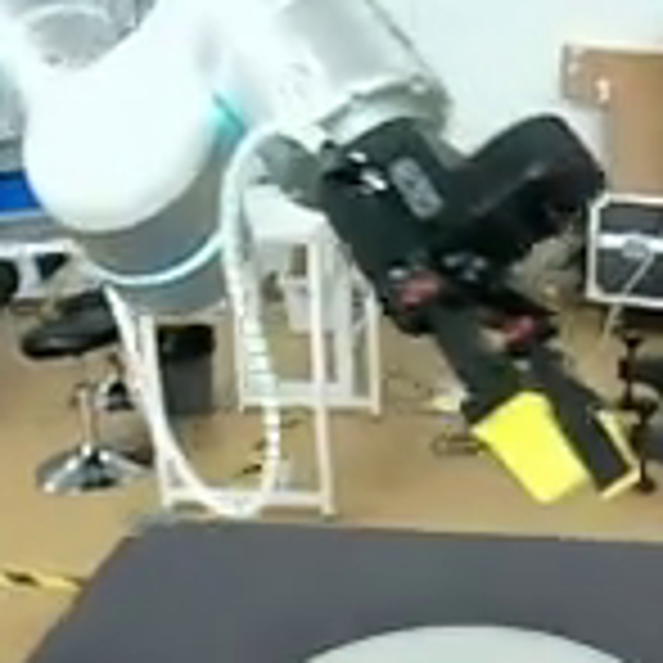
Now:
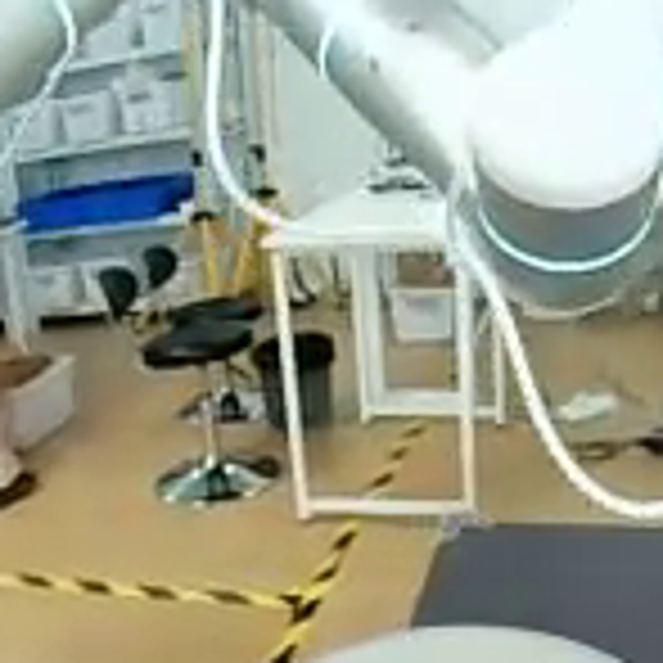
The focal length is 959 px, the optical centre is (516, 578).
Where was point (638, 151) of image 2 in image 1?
[163, 165]
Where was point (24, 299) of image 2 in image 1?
out of view
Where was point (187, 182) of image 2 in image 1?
hidden
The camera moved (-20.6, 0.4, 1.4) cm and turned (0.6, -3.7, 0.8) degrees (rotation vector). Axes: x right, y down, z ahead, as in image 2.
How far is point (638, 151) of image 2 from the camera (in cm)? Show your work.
Match in image 1: (163, 165)
Lens distortion: too large to triangulate
Estimated depth ≈ 42.4 cm
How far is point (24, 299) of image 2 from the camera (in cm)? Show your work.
Match in image 1: out of view, so can't triangulate
Estimated depth ≈ 381.5 cm
